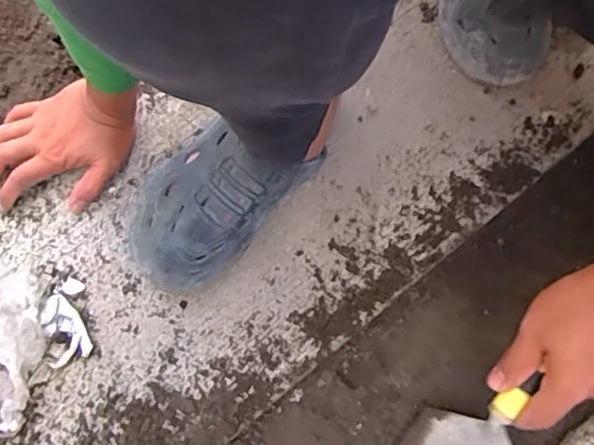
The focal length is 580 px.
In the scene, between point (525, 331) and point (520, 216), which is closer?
point (525, 331)

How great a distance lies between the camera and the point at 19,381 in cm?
51.4

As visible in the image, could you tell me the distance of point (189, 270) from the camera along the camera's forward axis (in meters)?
0.546

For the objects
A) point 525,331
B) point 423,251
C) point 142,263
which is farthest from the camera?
point 423,251

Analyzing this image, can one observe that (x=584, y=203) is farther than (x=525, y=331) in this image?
Yes

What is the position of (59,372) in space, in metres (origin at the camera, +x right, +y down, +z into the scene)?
(-0.239, 0.152, 0.565)

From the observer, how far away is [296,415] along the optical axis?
0.579 metres

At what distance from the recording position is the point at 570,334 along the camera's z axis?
1.466ft

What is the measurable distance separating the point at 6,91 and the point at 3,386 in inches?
13.34

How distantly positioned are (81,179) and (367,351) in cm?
34.9

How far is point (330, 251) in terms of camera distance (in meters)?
0.617

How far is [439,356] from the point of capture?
60.2 cm

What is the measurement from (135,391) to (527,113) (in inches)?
20.54

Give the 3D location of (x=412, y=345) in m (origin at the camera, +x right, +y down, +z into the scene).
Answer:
(0.118, 0.127, 0.607)

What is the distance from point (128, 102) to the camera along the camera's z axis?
60.0 centimetres

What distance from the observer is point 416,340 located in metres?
0.608

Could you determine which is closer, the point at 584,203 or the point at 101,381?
the point at 101,381

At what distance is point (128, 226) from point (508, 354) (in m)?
0.387

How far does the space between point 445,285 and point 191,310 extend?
26.9cm

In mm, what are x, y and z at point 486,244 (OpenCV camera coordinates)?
(204, 24, 643)

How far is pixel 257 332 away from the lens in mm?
589

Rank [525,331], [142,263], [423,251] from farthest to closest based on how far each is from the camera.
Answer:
[423,251], [142,263], [525,331]

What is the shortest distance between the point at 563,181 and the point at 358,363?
0.311m
